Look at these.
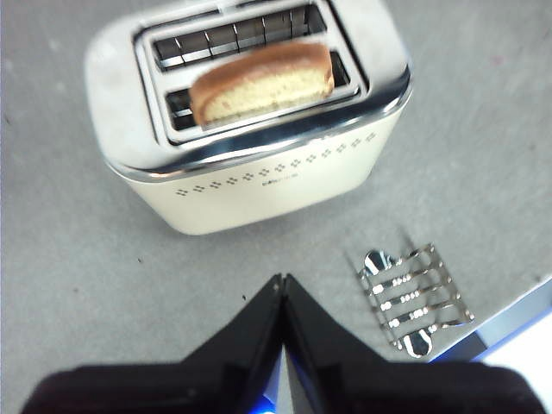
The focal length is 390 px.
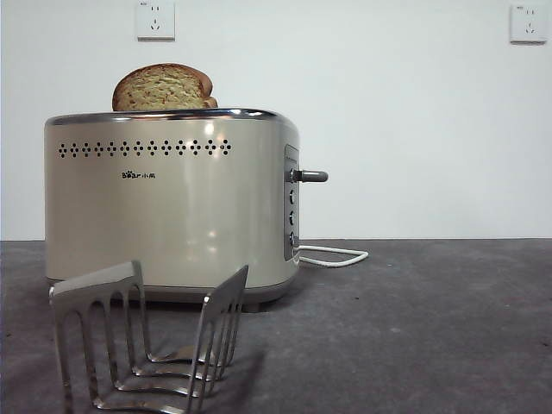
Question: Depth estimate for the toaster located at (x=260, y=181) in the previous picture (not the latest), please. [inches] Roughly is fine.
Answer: 13

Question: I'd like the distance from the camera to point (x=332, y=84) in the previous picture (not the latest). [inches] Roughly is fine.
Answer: 11

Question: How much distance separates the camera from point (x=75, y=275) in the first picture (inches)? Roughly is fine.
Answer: 17

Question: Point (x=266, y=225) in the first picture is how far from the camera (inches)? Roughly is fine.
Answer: 18

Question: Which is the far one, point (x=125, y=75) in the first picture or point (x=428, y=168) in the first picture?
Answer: point (x=428, y=168) in the first picture

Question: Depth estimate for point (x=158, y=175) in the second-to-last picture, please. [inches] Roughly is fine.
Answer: 11

